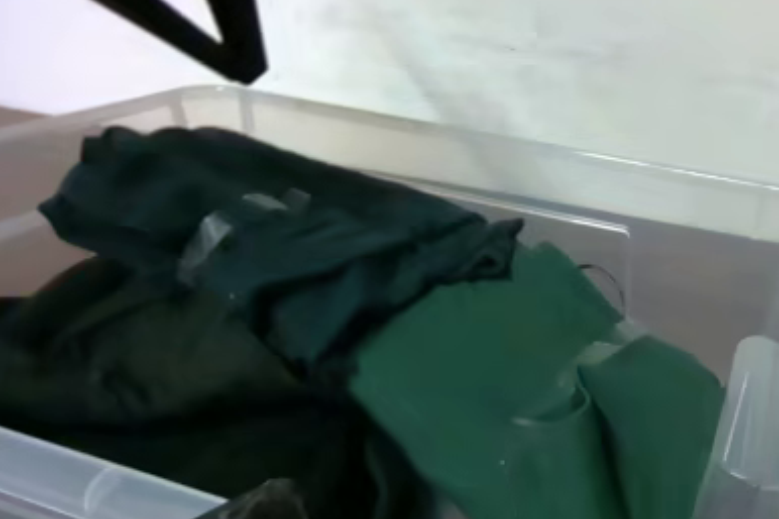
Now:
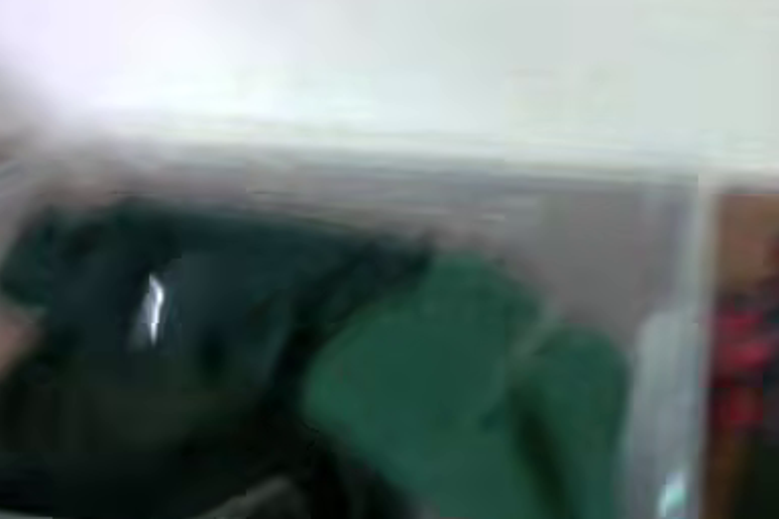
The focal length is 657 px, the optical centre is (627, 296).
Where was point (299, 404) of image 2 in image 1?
[342, 376]
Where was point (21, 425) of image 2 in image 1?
[48, 349]
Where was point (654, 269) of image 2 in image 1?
[747, 298]
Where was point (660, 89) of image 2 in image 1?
[759, 133]
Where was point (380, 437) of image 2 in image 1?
[425, 425]
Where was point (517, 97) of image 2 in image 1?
[610, 123]
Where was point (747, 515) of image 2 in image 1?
out of view
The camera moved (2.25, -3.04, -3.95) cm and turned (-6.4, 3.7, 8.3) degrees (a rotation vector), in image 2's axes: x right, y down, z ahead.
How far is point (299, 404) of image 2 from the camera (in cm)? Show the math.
Same point in image 1: (342, 376)
Lens distortion: small
With the camera's turn undone = (342, 376) rotated by (6.4, -3.7, -8.3) degrees = (303, 348)
Parallax in y = 348 - 404 = -56 px
Pixels from centre = 348 - 296 = 52 px
Depth = (focal length · move down - pixels from centre · move ahead) / parallax = (657 · (-3.04) - 52 · (-3.95)) / (-56) = (-1997.28 - (-205.4)) / (-56) = -1791.88 / (-56) = 32.0 cm
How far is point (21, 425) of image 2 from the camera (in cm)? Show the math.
Same point in image 1: (48, 349)
Lens distortion: too large to triangulate
Depth ≈ 29.8 cm
